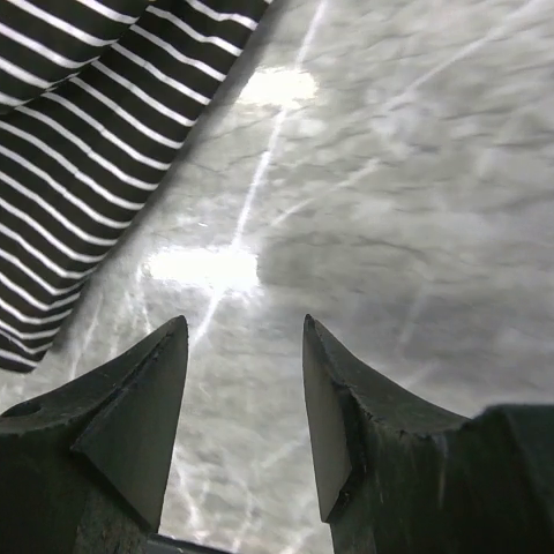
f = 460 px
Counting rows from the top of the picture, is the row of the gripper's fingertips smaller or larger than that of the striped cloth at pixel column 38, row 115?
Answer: larger
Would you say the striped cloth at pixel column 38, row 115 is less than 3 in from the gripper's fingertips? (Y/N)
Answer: N
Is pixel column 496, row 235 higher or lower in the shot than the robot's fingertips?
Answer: higher
